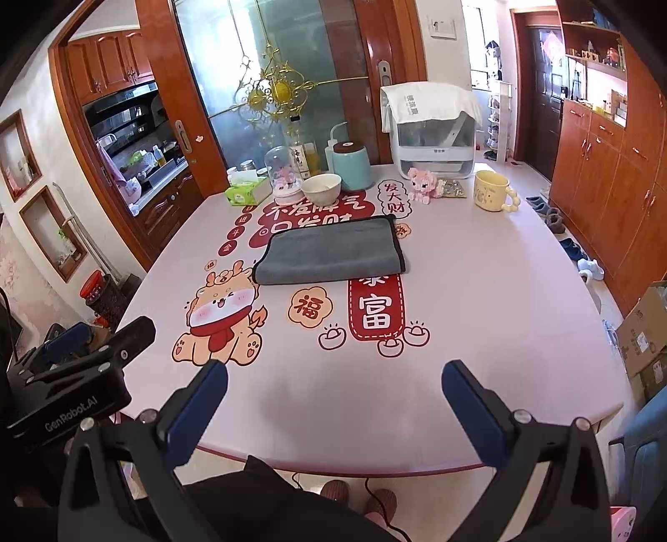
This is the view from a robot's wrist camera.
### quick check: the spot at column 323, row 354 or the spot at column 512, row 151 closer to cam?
Weighing the spot at column 323, row 354 against the spot at column 512, row 151 for camera distance, the nearer is the spot at column 323, row 354.

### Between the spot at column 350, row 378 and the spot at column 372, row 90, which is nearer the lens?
In this photo, of the spot at column 372, row 90 and the spot at column 350, row 378, the one closer to the camera is the spot at column 350, row 378.

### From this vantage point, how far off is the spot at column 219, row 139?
The spot at column 219, row 139 is at a depth of 80.0 cm.

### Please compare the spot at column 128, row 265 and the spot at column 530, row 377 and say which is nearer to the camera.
Depth-wise, of the spot at column 128, row 265 and the spot at column 530, row 377, the nearer is the spot at column 530, row 377.

